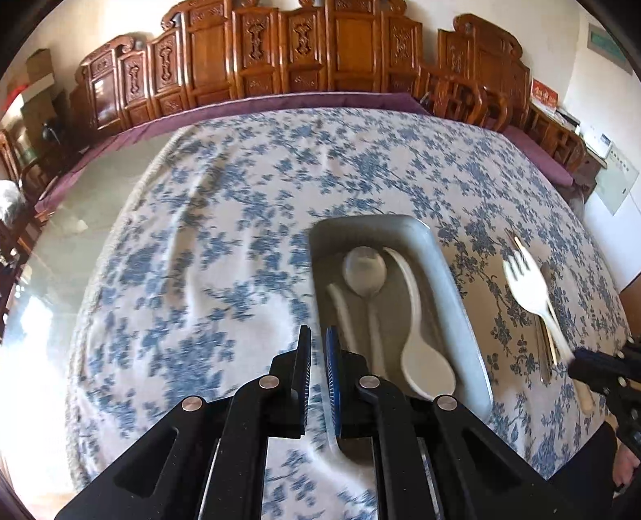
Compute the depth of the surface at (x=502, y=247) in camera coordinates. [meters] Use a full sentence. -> The range from the camera to the surface at (x=502, y=247) is 0.29 m.
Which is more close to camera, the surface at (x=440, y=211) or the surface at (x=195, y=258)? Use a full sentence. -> Between the surface at (x=440, y=211) and the surface at (x=195, y=258), the one more in the foreground is the surface at (x=195, y=258).
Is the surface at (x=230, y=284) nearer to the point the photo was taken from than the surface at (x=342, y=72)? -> Yes
